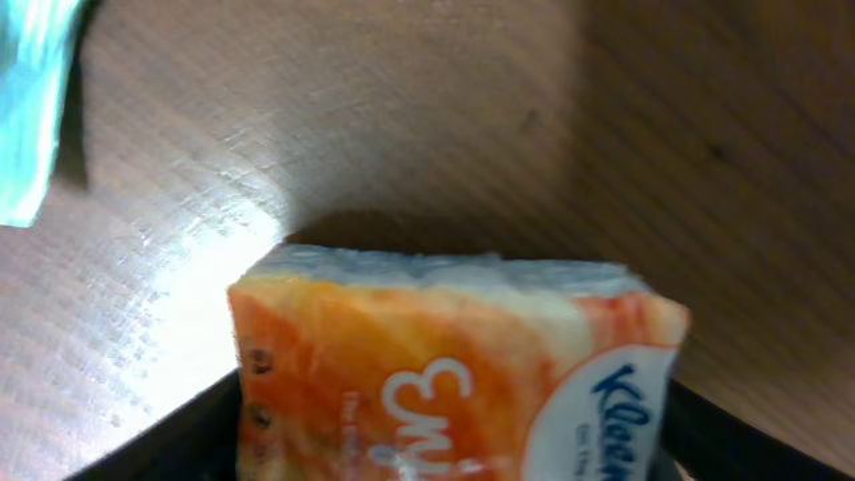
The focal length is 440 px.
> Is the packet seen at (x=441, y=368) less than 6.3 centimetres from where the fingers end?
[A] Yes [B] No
[A] Yes
